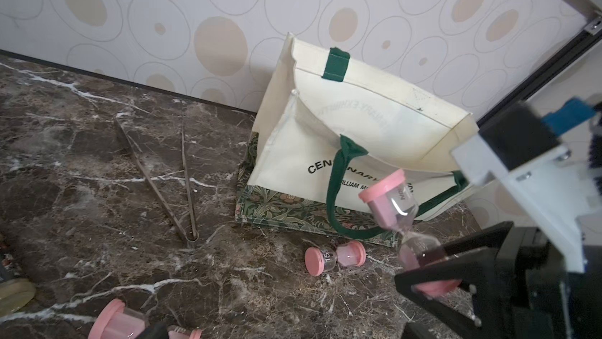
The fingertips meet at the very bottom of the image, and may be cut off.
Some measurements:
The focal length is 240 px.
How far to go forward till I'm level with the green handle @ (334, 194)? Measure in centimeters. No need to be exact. 21 cm
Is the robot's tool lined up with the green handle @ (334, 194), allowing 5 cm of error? No
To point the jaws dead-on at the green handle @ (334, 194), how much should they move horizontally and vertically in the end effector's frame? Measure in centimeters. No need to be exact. Right: 6 cm and down: 4 cm
